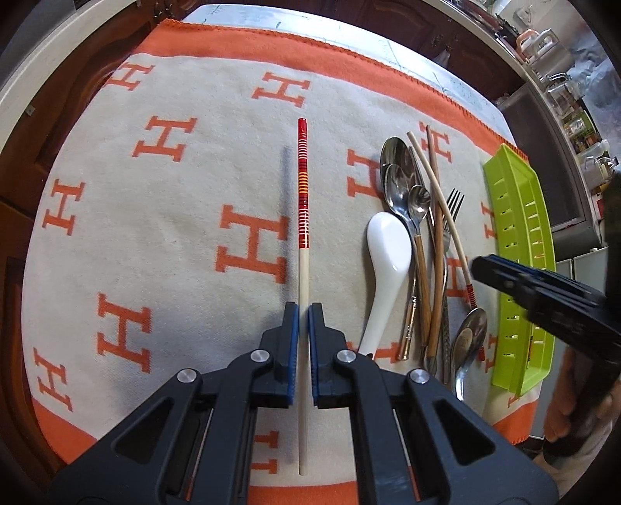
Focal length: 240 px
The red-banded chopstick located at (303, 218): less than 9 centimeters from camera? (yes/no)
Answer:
No
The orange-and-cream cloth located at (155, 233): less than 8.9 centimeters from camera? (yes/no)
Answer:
No
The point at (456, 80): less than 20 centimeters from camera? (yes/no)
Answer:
No
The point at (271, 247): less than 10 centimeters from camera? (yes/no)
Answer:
No
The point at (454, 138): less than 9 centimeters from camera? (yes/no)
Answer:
No
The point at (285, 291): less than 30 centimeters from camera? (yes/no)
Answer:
Yes
